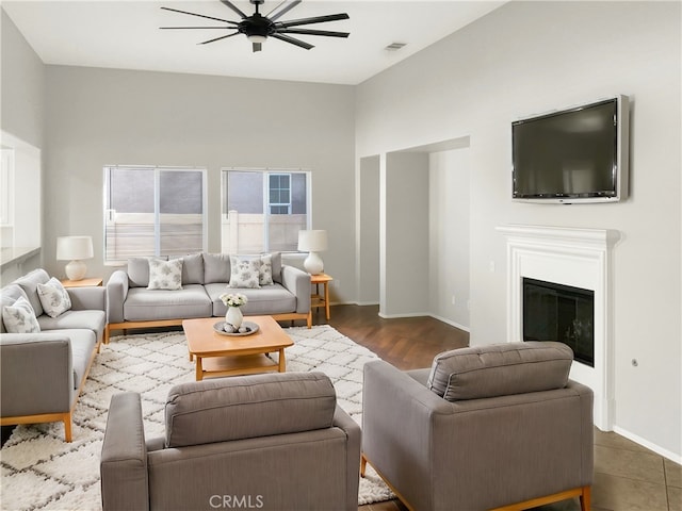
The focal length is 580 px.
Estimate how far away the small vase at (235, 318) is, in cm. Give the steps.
Endpoints: (235, 307), (235, 329)
Physical size ≈ 19.9 cm
Apparent size = 329 - 307 = 22 px
Distance = focal length × physical size / apparent size = 580 × 19.9 / 22 = 524.6 cm
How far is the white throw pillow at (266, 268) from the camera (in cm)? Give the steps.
Endpoints: (264, 254), (266, 285)
Physical size ≈ 38.3 cm
Apparent size = √((266 - 264)² + (285 - 254)²) = 31 px
Distance = focal length × physical size / apparent size = 580 × 38.3 / 31 = 716.6 cm
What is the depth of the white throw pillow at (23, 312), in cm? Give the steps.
Endpoints: (2, 321), (38, 321)
Physical size ≈ 24.6 cm
Apparent size = 38 - 2 = 36 px
Distance = focal length × physical size / apparent size = 580 × 24.6 / 36 = 396.3 cm
